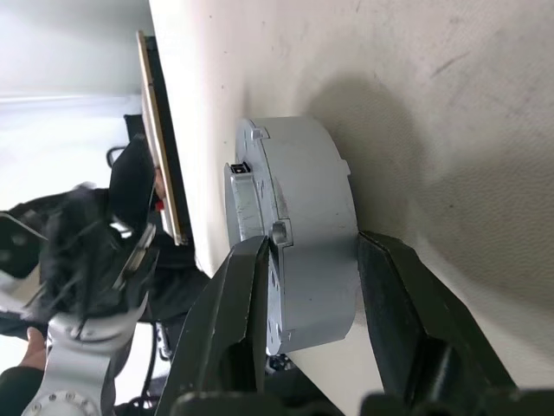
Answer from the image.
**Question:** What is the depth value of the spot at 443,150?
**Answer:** From the lens, the spot at 443,150 is about 8.6 centimetres away.

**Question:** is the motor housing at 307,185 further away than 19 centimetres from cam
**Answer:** No

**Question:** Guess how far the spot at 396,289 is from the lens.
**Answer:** The estimated depth of the spot at 396,289 from the camera is 7.0 centimetres.

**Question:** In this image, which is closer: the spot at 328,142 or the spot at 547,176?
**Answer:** In this photo, of the spot at 328,142 and the spot at 547,176, the one closer to the camera is the spot at 547,176.

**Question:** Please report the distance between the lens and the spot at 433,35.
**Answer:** The spot at 433,35 appears at a camera distance of 8.2 centimetres.

